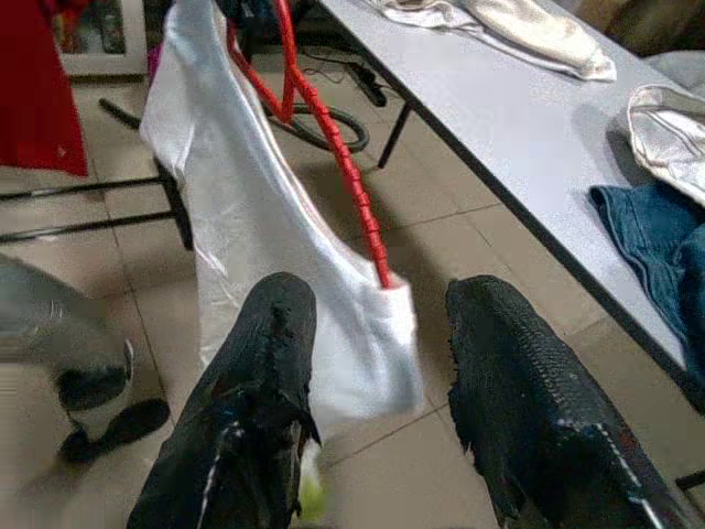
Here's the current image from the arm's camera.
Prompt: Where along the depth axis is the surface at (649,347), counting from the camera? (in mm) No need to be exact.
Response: 385

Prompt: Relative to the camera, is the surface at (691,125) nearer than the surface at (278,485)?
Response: nope

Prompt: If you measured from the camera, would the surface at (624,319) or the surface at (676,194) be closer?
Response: surface at (624,319)

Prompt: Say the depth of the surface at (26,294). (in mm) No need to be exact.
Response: 426

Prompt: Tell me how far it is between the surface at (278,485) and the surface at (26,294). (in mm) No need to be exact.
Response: 472

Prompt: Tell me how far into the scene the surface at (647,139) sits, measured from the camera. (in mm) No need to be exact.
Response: 549

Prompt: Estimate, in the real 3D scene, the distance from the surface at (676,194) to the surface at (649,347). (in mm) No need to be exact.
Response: 209

